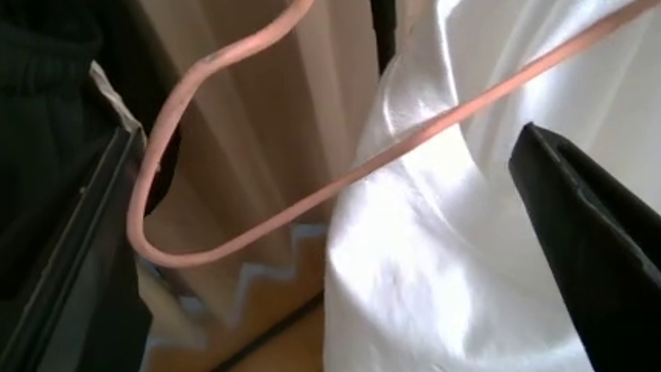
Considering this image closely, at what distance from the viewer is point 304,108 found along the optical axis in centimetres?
99.8

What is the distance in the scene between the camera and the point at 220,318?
127.3cm

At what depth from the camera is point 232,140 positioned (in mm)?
948

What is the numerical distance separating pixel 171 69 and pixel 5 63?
1.311ft

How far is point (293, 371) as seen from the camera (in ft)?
3.87

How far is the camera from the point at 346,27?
2.921 feet

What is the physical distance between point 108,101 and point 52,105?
3.95 inches

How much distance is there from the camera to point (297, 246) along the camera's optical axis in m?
1.37

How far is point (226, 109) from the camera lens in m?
0.88

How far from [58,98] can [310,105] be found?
2.314 ft

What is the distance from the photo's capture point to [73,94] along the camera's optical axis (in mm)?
332

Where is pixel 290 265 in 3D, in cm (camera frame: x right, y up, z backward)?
(-11.1, -20.9, -134.2)

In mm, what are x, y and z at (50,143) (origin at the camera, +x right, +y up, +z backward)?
(-182, 27, -312)

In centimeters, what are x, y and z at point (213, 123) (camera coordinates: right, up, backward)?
(-20.8, 11.0, -87.9)

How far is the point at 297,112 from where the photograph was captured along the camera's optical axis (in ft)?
3.28
